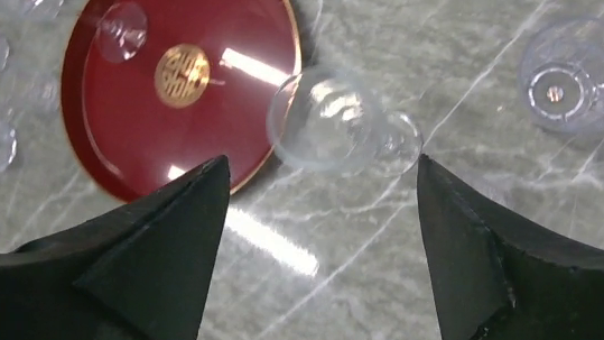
### i'm wondering: would 0.17 metres forward take the fingertips past the gold emblem?
(A) No
(B) Yes
(A) No

### In this photo, is the tray at pixel <140, 126> on the left or the right side of the gripper?
(A) right
(B) left
(B) left

### Which 3D move takes the gold emblem at pixel <183, 69> to the tray at pixel <140, 126>, stated as camera left/right, up/down and forward/back distances?
(A) right 0.051 metres, then down 0.065 metres, then forward 0.007 metres
(B) left 0.051 metres, then up 0.065 metres, then forward 0.007 metres
(C) left 0.051 metres, then down 0.065 metres, then forward 0.007 metres
(D) right 0.051 metres, then up 0.065 metres, then forward 0.007 metres
(C) left 0.051 metres, then down 0.065 metres, then forward 0.007 metres

